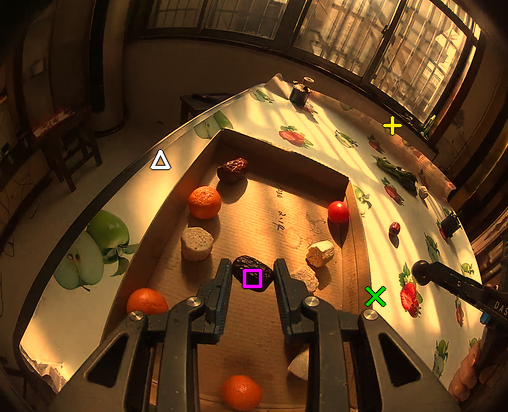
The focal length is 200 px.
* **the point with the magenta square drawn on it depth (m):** 0.11
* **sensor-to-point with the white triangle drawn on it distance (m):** 0.21
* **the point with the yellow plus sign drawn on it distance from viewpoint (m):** 0.97
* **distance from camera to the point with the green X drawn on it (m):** 0.20
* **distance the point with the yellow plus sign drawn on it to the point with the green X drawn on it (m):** 1.31
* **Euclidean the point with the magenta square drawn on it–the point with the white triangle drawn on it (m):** 0.18
